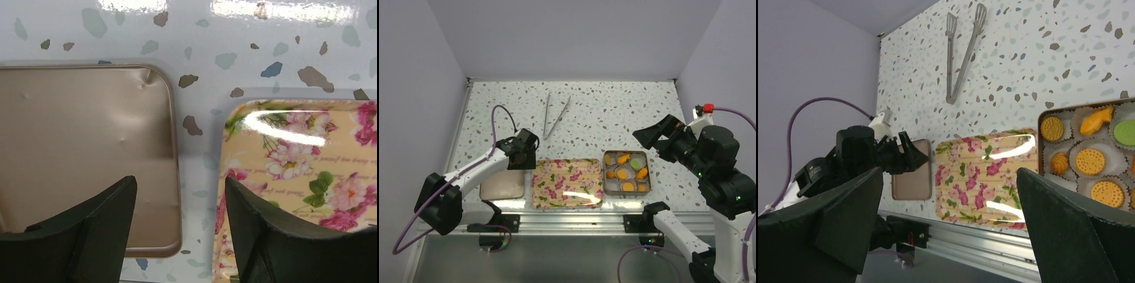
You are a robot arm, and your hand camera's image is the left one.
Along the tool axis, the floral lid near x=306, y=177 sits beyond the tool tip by 3 cm.
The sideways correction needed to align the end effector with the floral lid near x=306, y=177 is 11 cm right.
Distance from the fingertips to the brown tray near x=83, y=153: 10 cm.
